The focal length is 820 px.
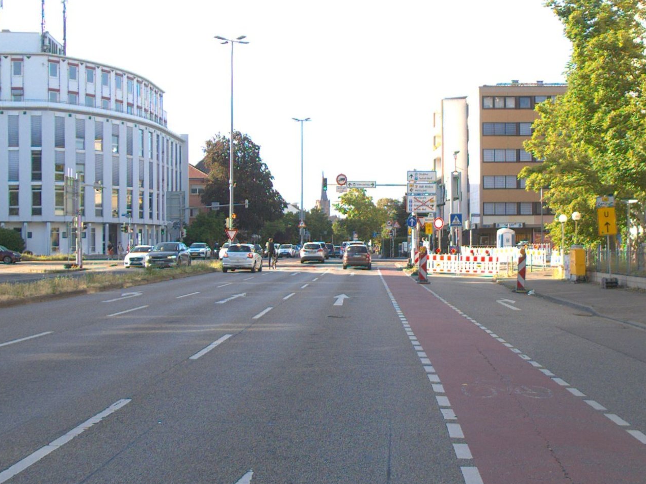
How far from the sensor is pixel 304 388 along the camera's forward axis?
8769 mm

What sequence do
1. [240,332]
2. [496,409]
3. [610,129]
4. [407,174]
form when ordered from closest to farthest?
[496,409], [240,332], [610,129], [407,174]

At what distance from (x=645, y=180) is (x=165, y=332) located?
15.7 meters

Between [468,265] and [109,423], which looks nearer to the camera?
[109,423]

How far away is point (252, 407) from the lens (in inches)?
305

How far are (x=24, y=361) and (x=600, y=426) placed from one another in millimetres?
7274

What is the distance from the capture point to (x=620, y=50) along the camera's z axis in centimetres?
2324

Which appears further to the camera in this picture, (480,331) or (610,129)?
(610,129)

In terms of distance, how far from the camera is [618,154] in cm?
2446

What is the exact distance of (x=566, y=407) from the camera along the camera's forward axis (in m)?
7.82

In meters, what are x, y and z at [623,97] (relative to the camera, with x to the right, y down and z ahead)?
(9.22, -4.23, 24.90)

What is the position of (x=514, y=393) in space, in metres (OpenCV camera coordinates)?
(2.01, 1.51, 8.58)

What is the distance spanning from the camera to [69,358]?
1101 centimetres

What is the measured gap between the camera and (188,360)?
1091 centimetres

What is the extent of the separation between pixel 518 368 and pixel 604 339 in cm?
416

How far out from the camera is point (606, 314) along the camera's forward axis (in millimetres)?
19400

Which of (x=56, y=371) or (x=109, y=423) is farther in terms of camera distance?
(x=56, y=371)

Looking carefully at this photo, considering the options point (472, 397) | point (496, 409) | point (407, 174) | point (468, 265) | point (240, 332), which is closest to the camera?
point (496, 409)

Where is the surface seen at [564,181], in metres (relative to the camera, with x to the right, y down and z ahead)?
(9.84, -2.35, 33.15)

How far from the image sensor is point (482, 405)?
7.87 metres

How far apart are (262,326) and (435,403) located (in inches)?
302

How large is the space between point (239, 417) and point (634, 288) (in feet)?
69.4

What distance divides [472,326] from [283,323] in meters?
3.64
